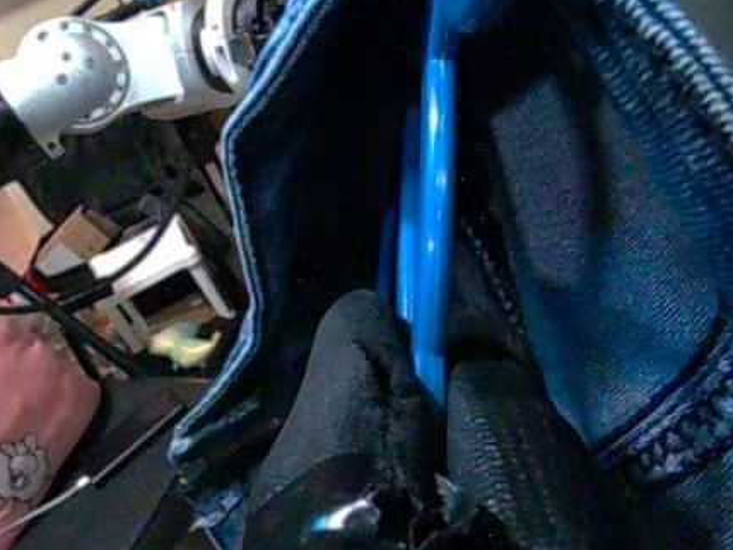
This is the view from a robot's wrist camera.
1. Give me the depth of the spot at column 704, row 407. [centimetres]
10.3 centimetres
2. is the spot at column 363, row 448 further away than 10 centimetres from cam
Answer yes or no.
no
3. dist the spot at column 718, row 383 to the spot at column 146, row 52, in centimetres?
32.5 centimetres
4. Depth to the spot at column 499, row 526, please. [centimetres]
6.0 centimetres
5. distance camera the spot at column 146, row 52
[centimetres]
34.9 centimetres
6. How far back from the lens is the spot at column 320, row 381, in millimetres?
73 millimetres
